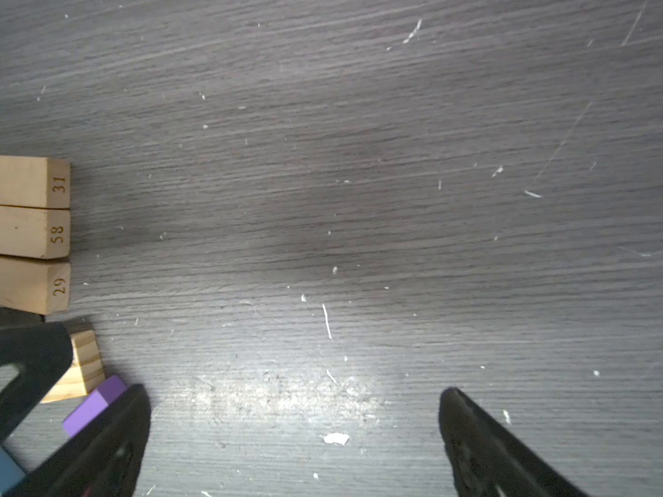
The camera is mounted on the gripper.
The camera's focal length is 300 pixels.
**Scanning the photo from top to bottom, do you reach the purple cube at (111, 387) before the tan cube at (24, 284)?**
no

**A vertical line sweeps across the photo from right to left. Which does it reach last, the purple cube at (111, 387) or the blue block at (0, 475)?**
the blue block

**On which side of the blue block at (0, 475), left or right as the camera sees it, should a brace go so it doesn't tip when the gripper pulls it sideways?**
right

